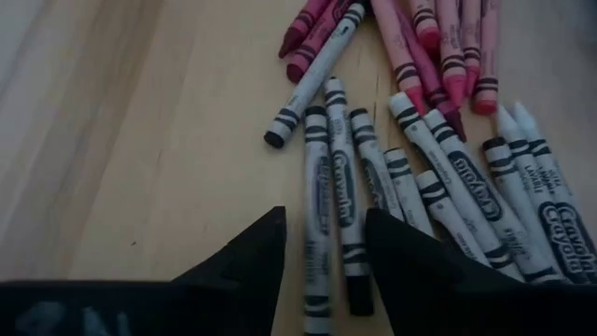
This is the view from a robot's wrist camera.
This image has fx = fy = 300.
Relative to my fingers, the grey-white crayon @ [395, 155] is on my right.
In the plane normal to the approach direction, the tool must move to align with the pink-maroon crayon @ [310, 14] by 0.006 m left and 0.075 m up.
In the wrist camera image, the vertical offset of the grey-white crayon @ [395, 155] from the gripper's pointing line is 0.021 m up.
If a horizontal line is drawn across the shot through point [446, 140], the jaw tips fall below it.
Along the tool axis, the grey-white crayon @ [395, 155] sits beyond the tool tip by 0.014 m.
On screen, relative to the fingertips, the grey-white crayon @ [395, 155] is higher.
